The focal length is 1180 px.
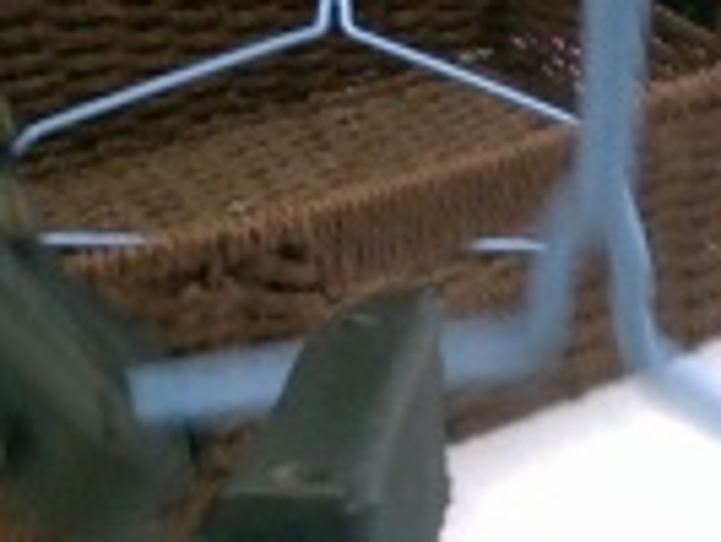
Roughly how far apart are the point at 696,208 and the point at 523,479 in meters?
0.109

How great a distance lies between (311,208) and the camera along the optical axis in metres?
0.320

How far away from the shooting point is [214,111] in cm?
58.5

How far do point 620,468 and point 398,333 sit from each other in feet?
1.002

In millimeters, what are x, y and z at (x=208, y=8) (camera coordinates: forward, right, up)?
(558, -65, 118)

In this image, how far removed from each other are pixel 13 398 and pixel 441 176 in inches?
6.79

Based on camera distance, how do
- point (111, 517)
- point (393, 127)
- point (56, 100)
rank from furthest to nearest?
point (393, 127) > point (56, 100) > point (111, 517)

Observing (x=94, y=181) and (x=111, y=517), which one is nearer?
(x=111, y=517)

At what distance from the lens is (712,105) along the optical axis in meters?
0.368

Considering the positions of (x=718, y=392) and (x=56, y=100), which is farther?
(x=56, y=100)

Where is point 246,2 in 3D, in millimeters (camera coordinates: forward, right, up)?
(565, -49, 123)

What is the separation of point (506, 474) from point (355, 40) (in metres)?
0.284

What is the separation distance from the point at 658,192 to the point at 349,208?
11.3cm

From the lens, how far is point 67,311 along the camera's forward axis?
195mm

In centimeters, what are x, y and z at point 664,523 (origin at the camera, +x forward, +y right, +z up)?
(36.1, 9.6, -8.0)

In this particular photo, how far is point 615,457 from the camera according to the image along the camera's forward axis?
387 millimetres

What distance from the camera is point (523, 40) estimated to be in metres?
0.615

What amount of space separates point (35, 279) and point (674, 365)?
11.05 inches

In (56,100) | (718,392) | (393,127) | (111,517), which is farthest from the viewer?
(393,127)

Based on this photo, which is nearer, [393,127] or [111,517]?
[111,517]

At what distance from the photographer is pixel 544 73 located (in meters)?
0.607

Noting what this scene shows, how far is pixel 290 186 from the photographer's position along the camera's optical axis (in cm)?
54.6

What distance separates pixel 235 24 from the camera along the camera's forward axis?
56.6cm
